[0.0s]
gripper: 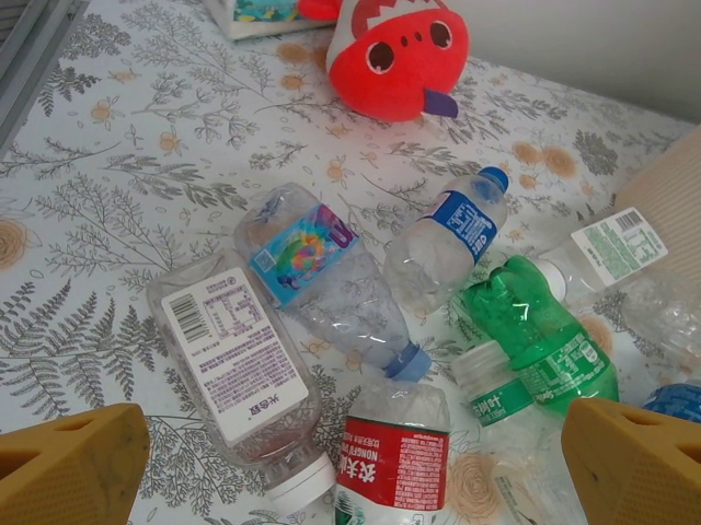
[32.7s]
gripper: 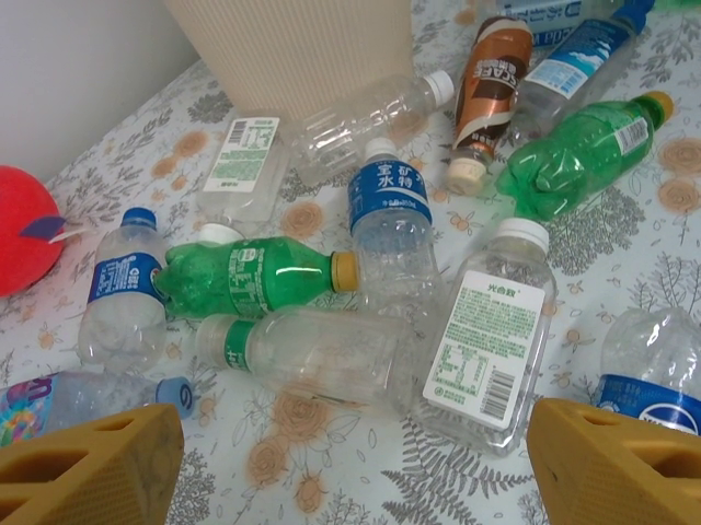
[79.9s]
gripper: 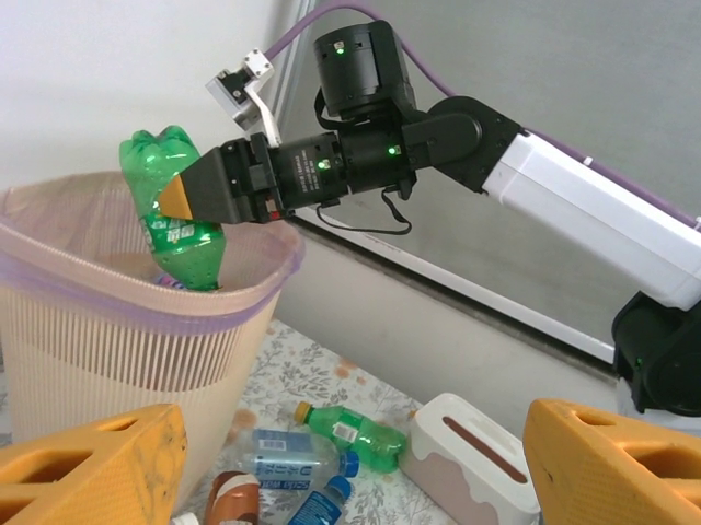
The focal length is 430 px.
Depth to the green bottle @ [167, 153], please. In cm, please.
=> 35.0 cm.
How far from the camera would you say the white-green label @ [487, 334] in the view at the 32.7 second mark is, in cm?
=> 27.4 cm.
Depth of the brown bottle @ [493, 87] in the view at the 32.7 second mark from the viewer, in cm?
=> 36.1 cm.
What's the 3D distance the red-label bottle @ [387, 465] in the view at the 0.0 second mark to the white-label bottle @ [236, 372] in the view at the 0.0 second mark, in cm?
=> 9.9 cm.
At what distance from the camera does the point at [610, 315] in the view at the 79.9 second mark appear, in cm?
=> 72.1 cm.
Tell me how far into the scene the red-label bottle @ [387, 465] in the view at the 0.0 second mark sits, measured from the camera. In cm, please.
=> 22.5 cm.
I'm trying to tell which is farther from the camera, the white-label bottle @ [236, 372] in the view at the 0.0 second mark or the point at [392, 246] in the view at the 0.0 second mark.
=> The point at [392, 246] in the view at the 0.0 second mark.
